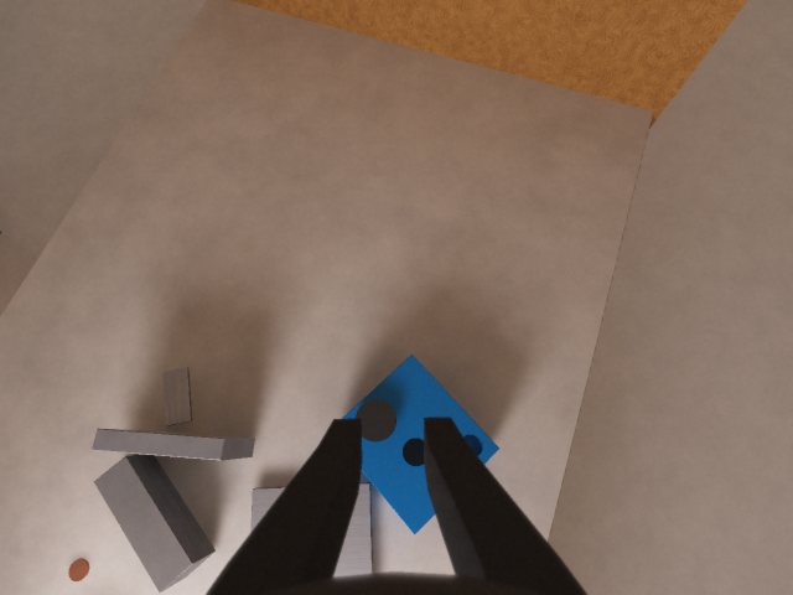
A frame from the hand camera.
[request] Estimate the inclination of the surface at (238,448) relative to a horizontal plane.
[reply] 90°
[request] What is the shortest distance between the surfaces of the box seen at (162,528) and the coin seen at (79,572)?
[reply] 0.072 m
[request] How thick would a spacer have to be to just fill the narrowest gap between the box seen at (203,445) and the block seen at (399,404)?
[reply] 0.093 m
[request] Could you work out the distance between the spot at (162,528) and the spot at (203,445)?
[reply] 0.096 m
